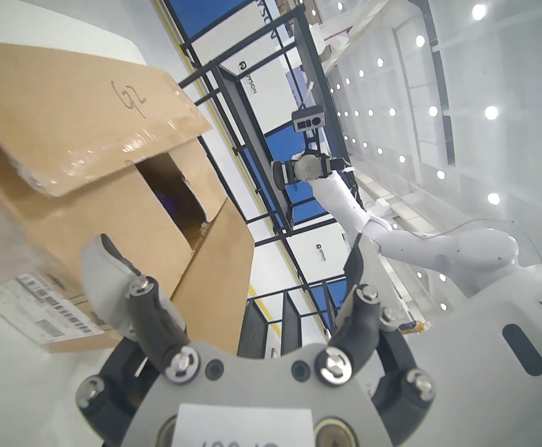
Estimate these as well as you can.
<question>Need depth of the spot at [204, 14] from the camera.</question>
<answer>Estimated at 224.3 cm.</answer>
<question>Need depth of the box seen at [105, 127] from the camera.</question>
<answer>Estimated at 17.5 cm.</answer>
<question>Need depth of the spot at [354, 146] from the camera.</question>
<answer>Estimated at 581.7 cm.</answer>
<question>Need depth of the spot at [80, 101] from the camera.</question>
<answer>Estimated at 15.8 cm.</answer>
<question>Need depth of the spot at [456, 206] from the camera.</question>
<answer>Estimated at 415.4 cm.</answer>
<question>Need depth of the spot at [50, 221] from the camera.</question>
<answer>Estimated at 12.3 cm.</answer>
